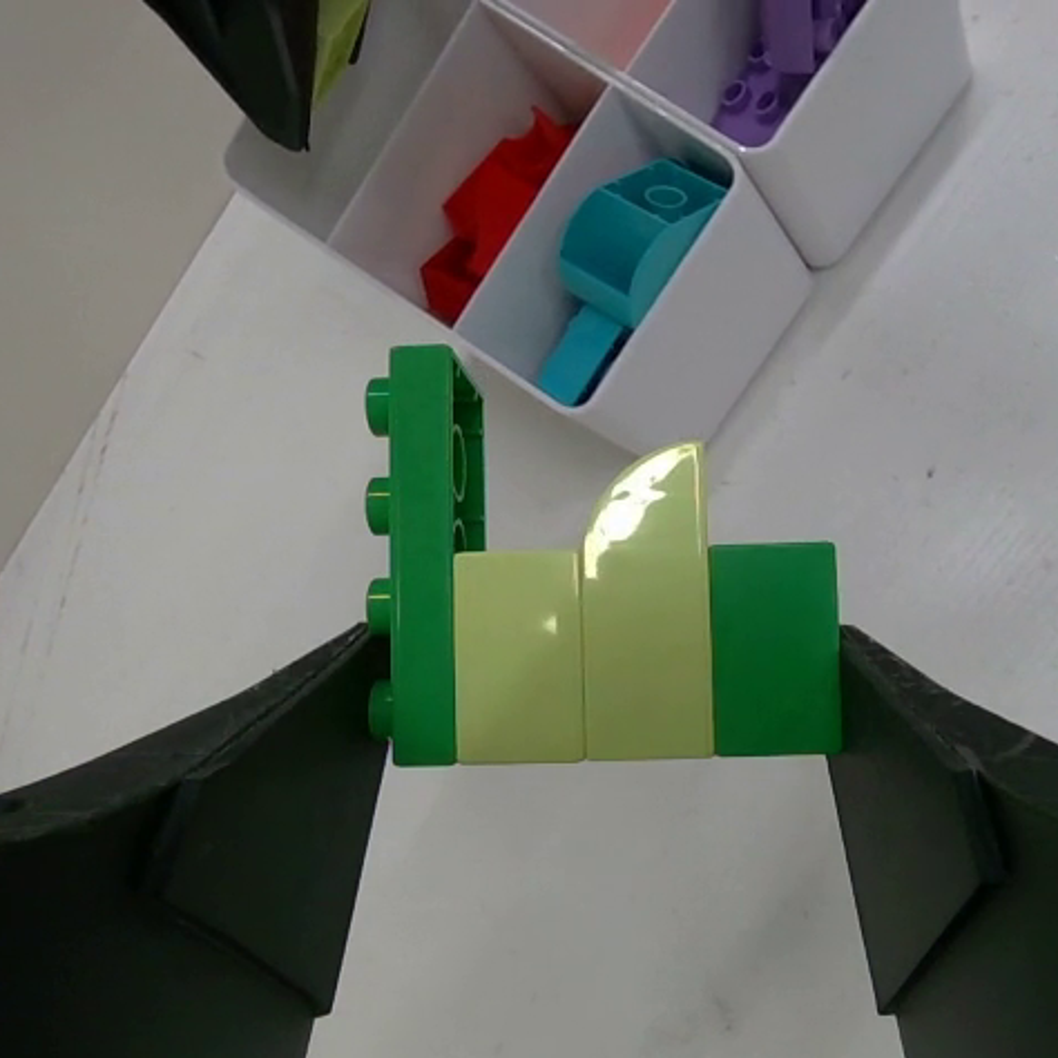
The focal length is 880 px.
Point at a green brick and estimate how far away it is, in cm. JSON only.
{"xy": [773, 590], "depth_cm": 12.8}
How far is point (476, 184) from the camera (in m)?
0.299
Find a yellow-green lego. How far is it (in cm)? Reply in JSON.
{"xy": [514, 597], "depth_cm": 12.8}
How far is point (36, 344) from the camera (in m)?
0.518
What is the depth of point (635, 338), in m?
0.268
